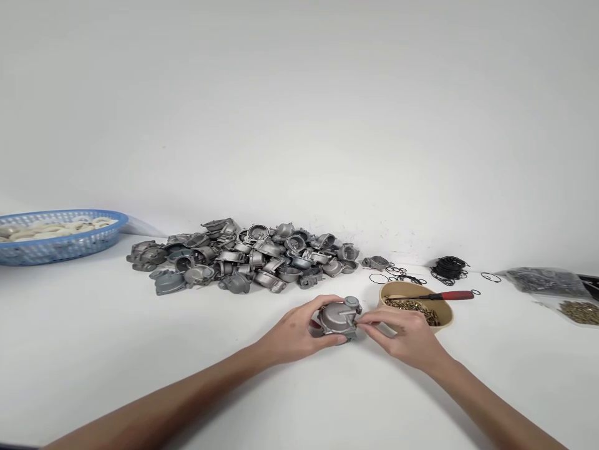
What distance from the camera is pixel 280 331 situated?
0.294 meters

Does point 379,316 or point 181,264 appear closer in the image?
point 379,316

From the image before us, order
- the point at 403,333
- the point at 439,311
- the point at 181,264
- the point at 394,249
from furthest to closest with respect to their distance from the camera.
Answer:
the point at 394,249
the point at 181,264
the point at 439,311
the point at 403,333

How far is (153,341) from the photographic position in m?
0.353

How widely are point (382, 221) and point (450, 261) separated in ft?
0.863

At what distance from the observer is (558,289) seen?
1.499 feet

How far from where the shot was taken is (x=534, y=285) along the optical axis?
47.9 centimetres

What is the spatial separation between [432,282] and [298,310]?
0.451 m

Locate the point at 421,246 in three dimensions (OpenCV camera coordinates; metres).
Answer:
(0.395, 0.092, 0.575)

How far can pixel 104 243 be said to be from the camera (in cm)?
62.5

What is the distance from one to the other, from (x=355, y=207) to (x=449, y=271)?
1.260ft

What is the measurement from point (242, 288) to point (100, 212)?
60.7 centimetres

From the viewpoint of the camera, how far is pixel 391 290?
45.9 centimetres

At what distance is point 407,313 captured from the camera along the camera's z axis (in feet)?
0.867

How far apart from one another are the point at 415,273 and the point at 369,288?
0.667 ft

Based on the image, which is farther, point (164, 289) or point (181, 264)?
point (181, 264)

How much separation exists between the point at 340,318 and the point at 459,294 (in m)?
0.274

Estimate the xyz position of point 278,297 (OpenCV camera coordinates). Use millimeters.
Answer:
(-42, 215, 449)

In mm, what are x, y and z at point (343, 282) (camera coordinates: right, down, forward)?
(119, 201, 504)

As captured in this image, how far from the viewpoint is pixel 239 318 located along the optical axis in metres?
0.398

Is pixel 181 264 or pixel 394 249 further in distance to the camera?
pixel 394 249

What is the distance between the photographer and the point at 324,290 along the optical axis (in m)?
0.476

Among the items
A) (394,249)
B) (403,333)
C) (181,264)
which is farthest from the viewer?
(394,249)
